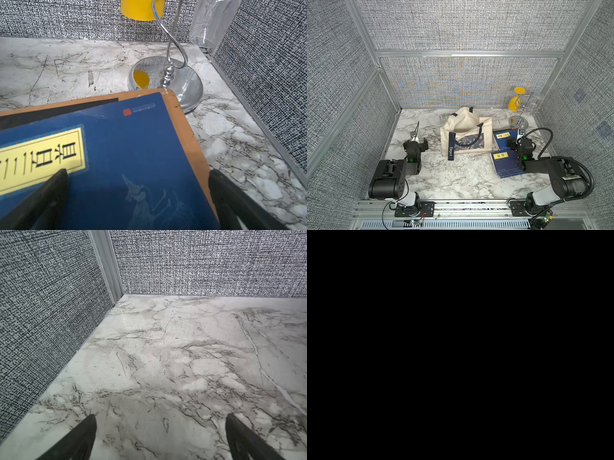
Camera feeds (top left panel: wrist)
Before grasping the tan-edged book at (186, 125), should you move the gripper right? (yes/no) yes
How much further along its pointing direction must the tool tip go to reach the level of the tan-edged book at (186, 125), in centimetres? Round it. 4 centimetres
